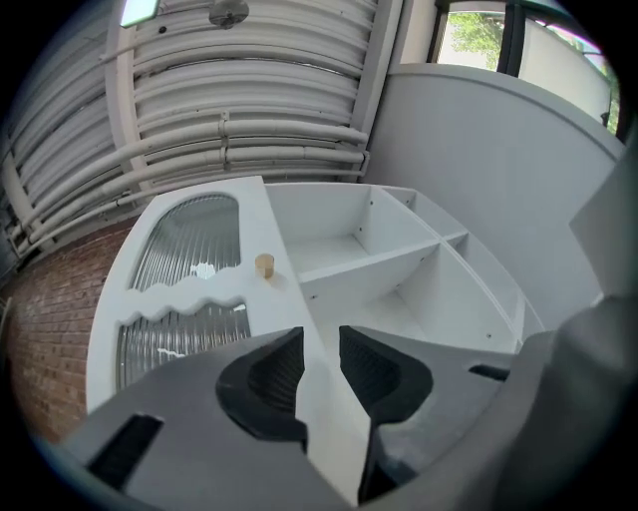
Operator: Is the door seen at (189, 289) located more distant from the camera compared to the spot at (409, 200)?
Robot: Nope.
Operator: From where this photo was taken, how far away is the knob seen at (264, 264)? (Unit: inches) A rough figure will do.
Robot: 6 in.
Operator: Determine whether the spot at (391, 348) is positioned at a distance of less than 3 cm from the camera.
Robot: Nope.
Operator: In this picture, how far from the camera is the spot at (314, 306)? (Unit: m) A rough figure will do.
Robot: 0.28 m.
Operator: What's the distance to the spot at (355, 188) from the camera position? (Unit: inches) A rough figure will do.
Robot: 20 in.
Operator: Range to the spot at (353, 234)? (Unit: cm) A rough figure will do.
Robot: 68 cm.
